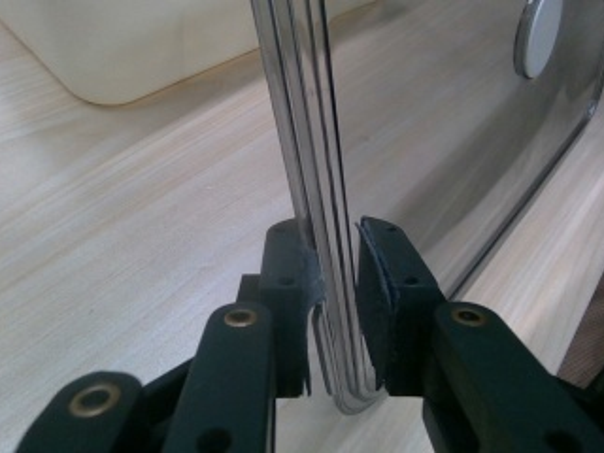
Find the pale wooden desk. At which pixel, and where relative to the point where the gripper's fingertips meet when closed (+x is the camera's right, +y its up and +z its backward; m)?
(34, 234), offset (-0.125, 0.004, -0.063)

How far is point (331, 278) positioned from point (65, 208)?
0.15 meters

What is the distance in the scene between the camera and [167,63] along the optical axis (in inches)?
8.79

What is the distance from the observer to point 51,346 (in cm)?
15.5

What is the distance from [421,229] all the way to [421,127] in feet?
0.26

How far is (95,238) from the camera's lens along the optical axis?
18.2cm

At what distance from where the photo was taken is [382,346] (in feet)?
0.28

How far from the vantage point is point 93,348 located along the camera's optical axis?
158 mm

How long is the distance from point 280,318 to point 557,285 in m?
0.20

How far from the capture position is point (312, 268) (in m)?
0.09

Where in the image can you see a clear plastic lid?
(419, 121)

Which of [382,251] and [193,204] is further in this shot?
[193,204]

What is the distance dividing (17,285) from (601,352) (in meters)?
0.33

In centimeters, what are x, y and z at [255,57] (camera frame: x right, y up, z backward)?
(-3.1, 11.4, -27.5)

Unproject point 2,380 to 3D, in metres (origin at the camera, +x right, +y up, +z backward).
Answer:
(-0.109, -0.056, -0.146)

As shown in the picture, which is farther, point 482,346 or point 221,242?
point 221,242

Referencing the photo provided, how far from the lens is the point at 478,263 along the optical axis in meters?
0.22

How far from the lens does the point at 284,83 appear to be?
0.245 feet

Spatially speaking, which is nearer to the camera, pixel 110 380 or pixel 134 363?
pixel 110 380
